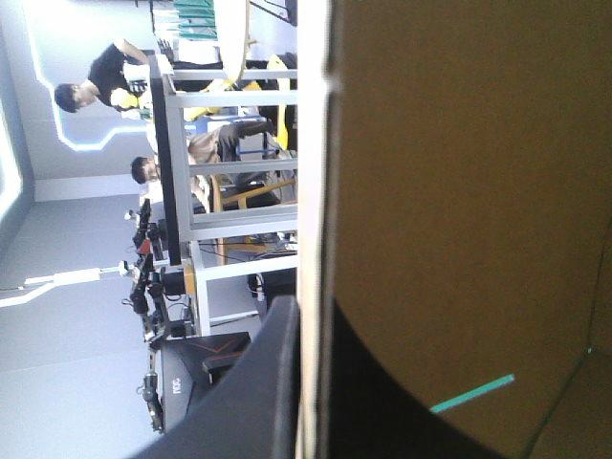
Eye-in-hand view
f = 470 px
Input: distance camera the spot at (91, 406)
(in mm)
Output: 2780
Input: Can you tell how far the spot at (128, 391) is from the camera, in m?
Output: 2.890
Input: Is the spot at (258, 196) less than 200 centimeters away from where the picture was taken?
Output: No.
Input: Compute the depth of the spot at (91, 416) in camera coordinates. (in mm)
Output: 2720
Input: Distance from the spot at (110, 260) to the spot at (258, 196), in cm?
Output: 167.0
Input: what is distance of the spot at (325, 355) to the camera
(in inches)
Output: 3.4
